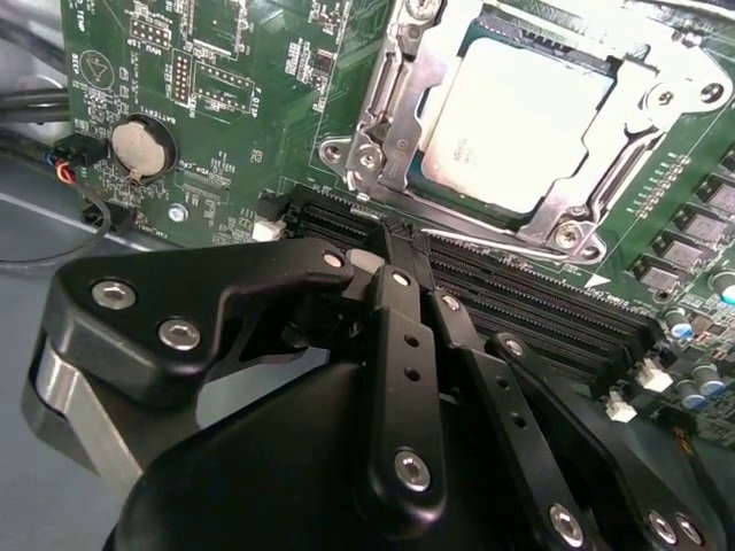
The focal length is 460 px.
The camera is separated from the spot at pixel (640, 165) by 13 centimetres.
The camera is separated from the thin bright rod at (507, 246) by 16 centimetres.
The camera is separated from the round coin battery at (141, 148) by 16 centimetres.
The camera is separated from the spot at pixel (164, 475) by 5 centimetres.
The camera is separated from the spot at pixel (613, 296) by 16 centimetres.
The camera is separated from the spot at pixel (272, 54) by 14 centimetres.
